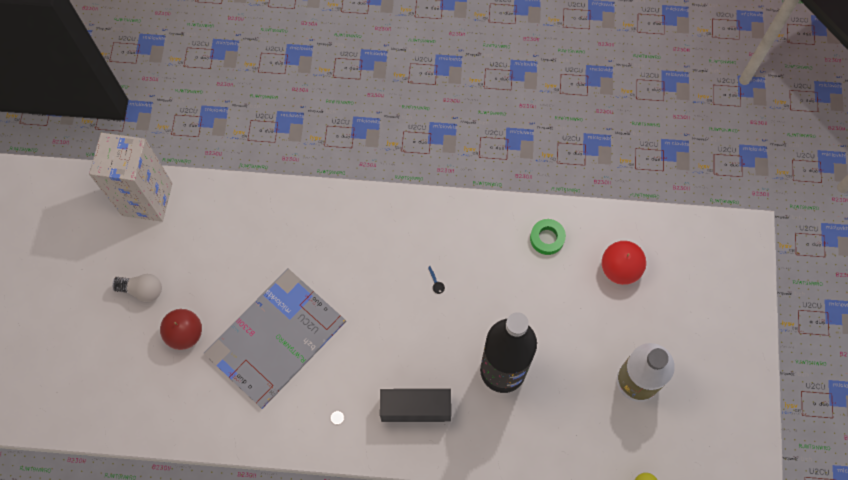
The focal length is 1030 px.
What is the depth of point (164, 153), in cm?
269.6
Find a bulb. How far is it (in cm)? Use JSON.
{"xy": [139, 286], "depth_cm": 170.3}
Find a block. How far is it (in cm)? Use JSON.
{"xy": [415, 405], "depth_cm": 162.1}
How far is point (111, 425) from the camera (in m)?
1.673
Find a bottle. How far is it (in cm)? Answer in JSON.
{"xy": [645, 372], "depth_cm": 156.1}
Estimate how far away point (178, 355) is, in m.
1.711
